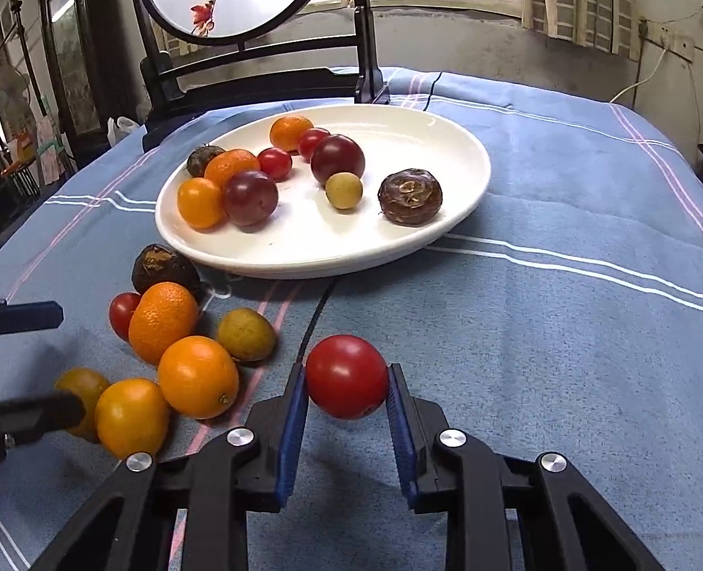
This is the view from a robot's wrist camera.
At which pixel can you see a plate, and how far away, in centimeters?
(401, 249), 16.1 centimeters
